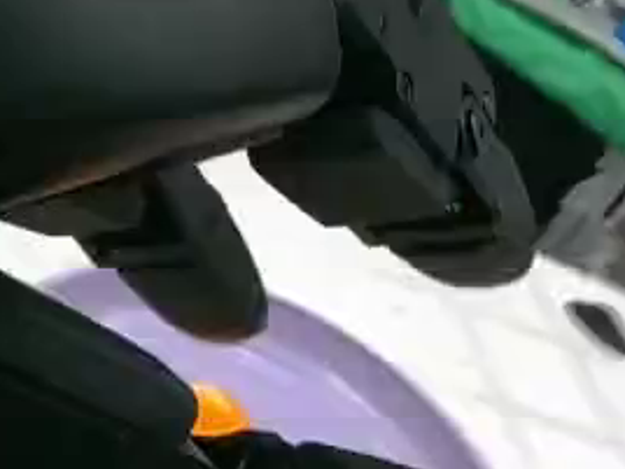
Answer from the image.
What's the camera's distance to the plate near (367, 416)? Its depth is about 37.9 centimetres.
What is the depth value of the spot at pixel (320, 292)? Close to 47.5 centimetres.
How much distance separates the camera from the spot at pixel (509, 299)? About 60.1 centimetres from the camera.
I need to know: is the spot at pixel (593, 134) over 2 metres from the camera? No
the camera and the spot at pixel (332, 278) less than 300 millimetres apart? No
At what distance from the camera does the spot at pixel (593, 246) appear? It's 102.2 centimetres away.
